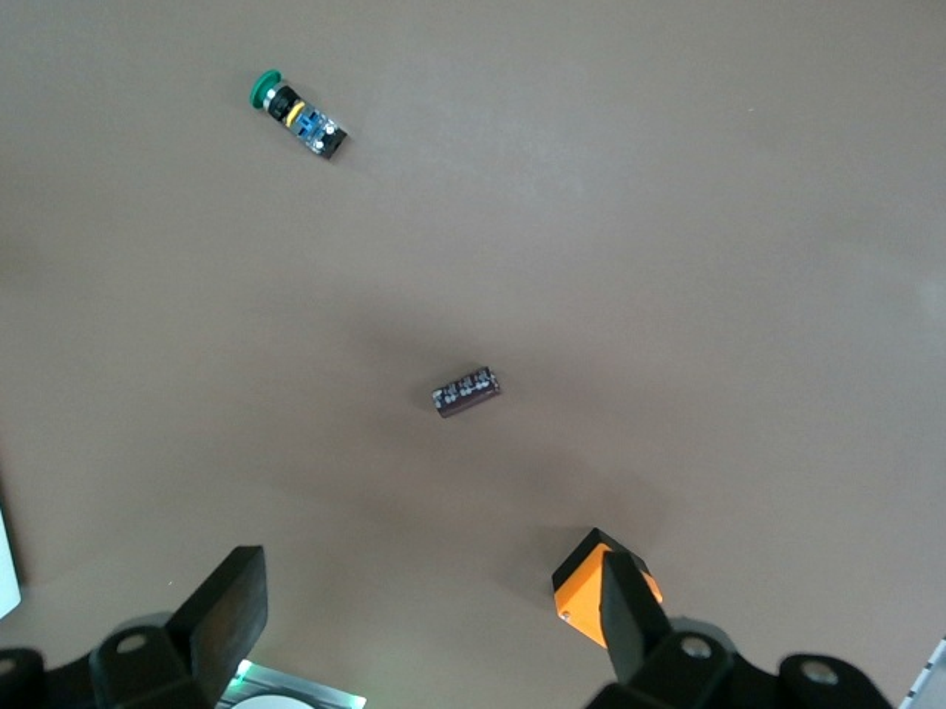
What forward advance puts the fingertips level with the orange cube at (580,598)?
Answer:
It's 36.5 centimeters.
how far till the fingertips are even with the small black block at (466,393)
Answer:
38.6 centimeters from the fingertips.
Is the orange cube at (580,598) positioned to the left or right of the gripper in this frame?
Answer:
It's right for the orange cube at (580,598).
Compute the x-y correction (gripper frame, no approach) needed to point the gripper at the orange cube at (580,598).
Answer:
Go 11.5 centimeters right and 21.9 centimeters down.
